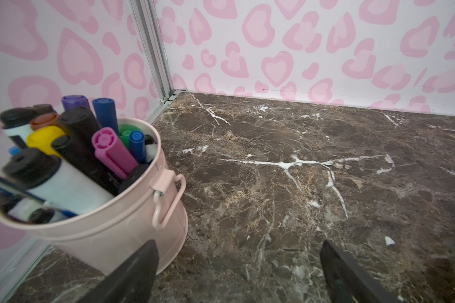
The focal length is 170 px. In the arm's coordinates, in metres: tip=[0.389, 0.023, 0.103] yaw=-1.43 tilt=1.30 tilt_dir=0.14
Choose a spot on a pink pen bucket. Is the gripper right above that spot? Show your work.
Pink pen bucket: pixel (119, 232)
Going straight down, the gripper lands at: (236, 290)
Error right in the picture ≈ -0.075 m
Error up in the picture ≈ 0.012 m
Picture right, in the arm's axes = (cos(yaw), sin(yaw)) = (cos(-1.43), sin(-1.43)) = (0.140, -0.990)
Picture up, in the arm's axes = (-sin(yaw), cos(yaw)) = (0.990, 0.140)
Move = error right × picture right + error up × picture up = -0.075 × (0.140, -0.990) + 0.012 × (0.990, 0.140) = (0.001, 0.076) m
Target = tip + move = (0.389, 0.023) + (0.001, 0.076) = (0.390, 0.099) m
Distance to move = √(0.001² + 0.076²) = 0.076 m
Lined up (within 0.02 m)? 0.076 ≥ 0.02, so no
